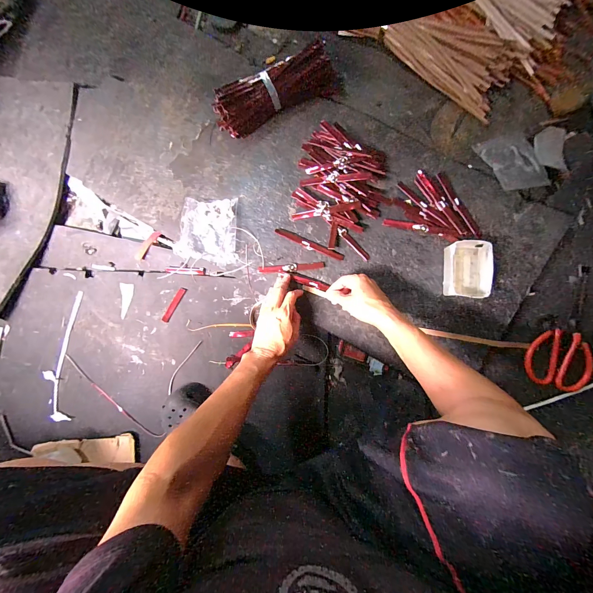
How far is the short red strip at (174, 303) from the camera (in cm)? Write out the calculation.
Opposite edges: (184, 288), (163, 322)
True span ≈ 8.6 cm
Apparent span = √((184 - 163)² + (322 - 288)²) = 40 px
Focal length ≈ 280 px
Distance = focal length × true span / apparent span = 280 × 8.6 / 40 = 60.2 cm
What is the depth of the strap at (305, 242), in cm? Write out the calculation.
Opposite edges: (274, 229), (343, 259)
True span ≈ 15.7 cm
Apparent span = √((343 - 274)² + (259 - 229)²) = 75 px
Distance = focal length × true span / apparent span = 280 × 15.7 / 75 = 58.6 cm
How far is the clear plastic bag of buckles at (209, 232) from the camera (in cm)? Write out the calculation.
Opposite edges: (216, 200), (217, 265)
True span ≈ 14.1 cm
Apparent span = √((217 - 216)² + (265 - 200)²) = 65 px
Distance = focal length × true span / apparent span = 280 × 14.1 / 65 = 60.7 cm
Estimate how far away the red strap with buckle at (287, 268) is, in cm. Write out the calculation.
Opposite edges: (258, 271), (325, 264)
True span ≈ 14.0 cm
Apparent span = √((325 - 258)² + (271 - 264)²) = 67 px
Distance = focal length × true span / apparent span = 280 × 14.0 / 67 = 58.5 cm
